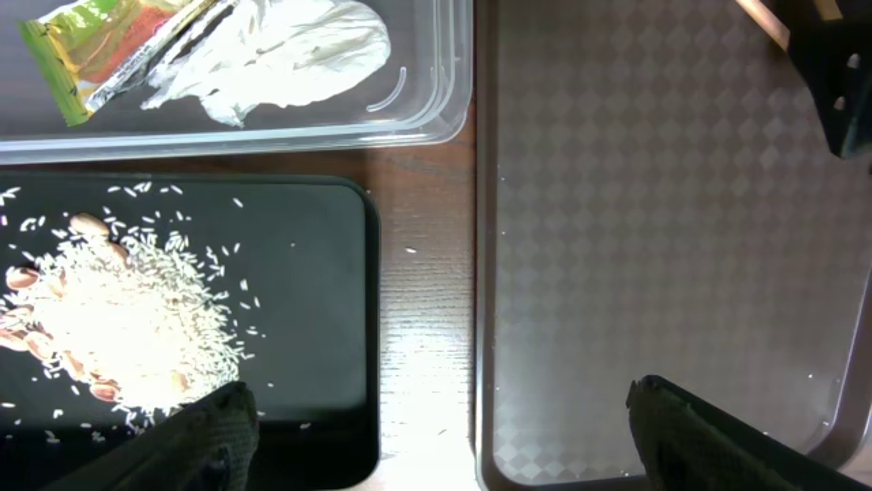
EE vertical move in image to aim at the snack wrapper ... up
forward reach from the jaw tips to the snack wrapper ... 0.154 metres
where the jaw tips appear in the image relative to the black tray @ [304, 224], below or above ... below
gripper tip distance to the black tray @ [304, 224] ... 0.188 metres
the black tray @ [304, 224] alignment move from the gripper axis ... left by 0.079 metres and down by 0.030 metres
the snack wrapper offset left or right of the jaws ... left by 0.160 metres
